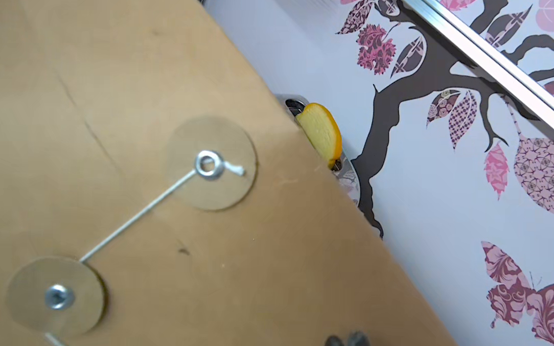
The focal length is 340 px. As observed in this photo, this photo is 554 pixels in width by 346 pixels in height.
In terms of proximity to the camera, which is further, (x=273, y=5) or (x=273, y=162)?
(x=273, y=5)

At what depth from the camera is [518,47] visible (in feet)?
1.380

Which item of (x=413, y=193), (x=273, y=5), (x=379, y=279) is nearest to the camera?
(x=379, y=279)

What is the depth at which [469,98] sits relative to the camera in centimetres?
48.9

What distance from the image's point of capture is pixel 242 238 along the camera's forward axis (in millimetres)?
100

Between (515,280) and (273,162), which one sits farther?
(515,280)

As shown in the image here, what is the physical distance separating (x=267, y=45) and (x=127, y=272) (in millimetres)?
748

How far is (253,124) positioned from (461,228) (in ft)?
1.821

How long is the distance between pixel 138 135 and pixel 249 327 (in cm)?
5.9

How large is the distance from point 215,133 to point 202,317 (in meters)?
0.048

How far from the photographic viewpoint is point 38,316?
108mm

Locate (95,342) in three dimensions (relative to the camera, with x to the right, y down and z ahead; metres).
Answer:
(-0.048, 0.043, 0.109)

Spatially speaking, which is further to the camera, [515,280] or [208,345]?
[515,280]

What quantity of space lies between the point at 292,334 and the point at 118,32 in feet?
0.322

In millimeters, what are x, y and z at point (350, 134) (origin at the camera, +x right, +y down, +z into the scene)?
(151, -74, 674)

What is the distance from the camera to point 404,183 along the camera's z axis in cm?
60.5

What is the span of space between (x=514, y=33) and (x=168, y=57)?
0.503 m

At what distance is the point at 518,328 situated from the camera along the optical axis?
500mm

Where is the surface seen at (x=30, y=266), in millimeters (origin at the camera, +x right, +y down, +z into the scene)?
(-64, 23, 108)

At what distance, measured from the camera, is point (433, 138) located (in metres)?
0.547

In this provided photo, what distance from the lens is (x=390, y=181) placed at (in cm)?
62.5

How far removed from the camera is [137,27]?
11.3cm

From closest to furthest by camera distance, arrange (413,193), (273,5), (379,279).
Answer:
(379,279), (413,193), (273,5)
